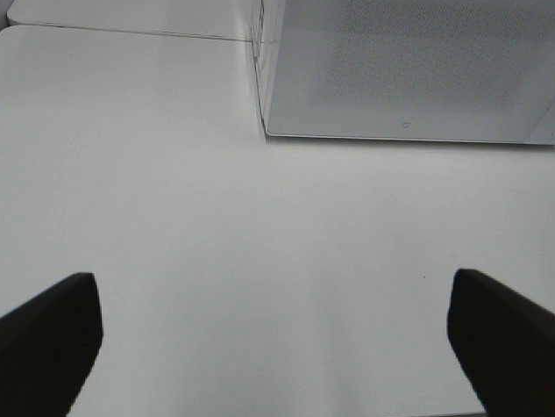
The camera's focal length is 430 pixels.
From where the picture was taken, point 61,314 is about 10cm away.
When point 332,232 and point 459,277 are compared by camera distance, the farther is point 332,232.
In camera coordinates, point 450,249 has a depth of 44cm.
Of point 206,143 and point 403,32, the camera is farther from point 206,143.
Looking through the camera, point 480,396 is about 11cm away.
